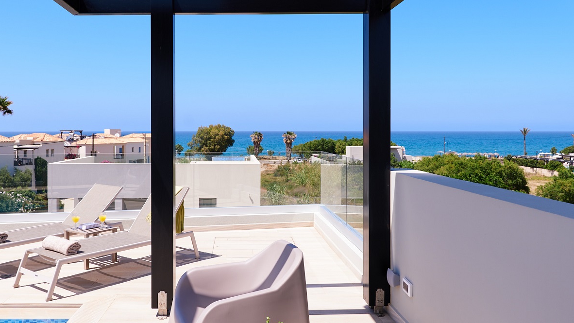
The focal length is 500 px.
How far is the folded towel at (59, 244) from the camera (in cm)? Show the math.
Edge pixels: (42, 240), (79, 250)
Physical size ≈ 37.7 cm
Apparent size = √((79 − 42)² + (250 − 240)²) = 38 px
Depth = focal length × physical size / apparent size = 500 × 37.7 / 38 = 496.1 cm
